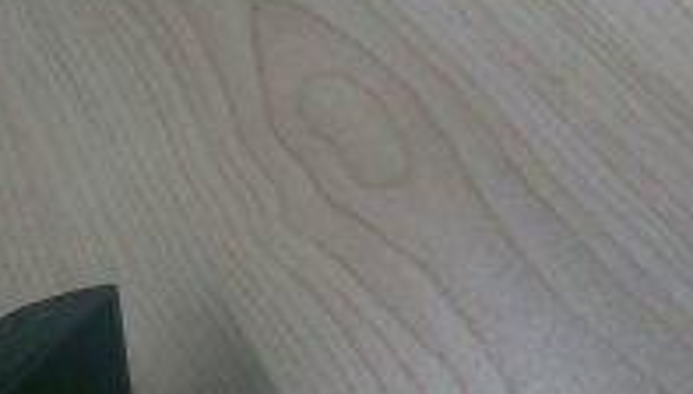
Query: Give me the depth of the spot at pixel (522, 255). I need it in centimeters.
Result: about 11.7 cm
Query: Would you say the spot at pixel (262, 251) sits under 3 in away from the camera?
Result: no
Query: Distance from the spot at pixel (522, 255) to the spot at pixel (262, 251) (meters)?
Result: about 0.041 m
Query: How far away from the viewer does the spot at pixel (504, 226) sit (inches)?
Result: about 4.7 in
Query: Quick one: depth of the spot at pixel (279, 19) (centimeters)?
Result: about 15.0 cm
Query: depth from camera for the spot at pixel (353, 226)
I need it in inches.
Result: about 4.9 in
